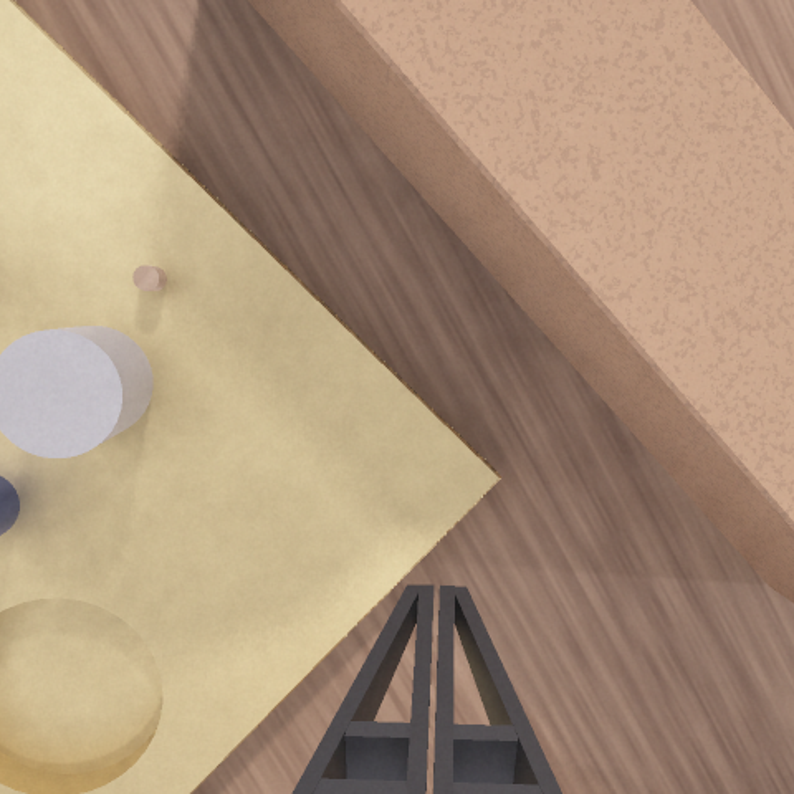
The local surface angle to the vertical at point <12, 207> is 90 deg.
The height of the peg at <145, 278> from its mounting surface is 0.8 cm.
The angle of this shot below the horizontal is 83 deg.
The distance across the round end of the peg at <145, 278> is 0.5 cm.
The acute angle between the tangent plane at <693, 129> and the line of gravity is 90 deg.
